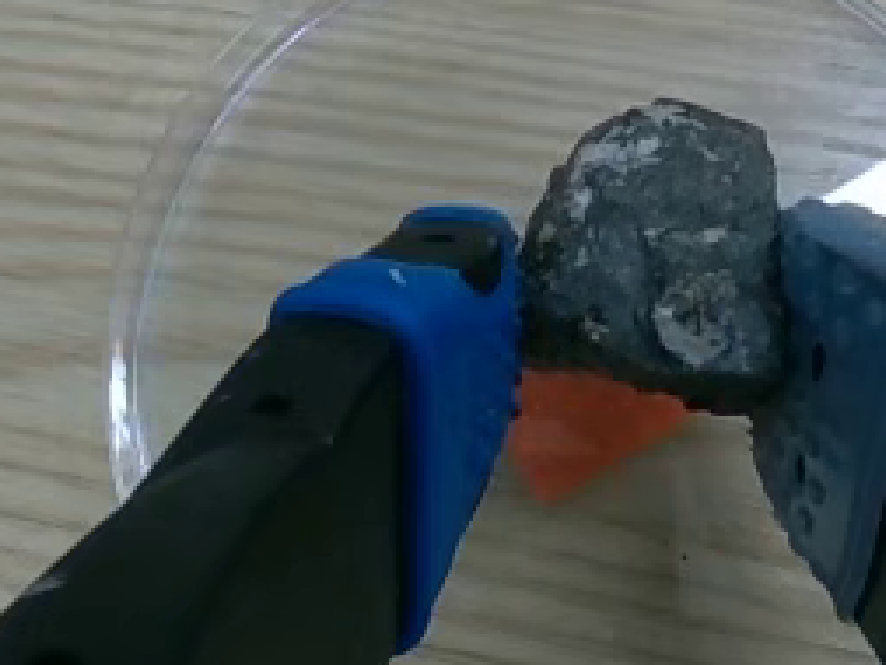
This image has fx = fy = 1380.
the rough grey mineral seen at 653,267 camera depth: 13 centimetres
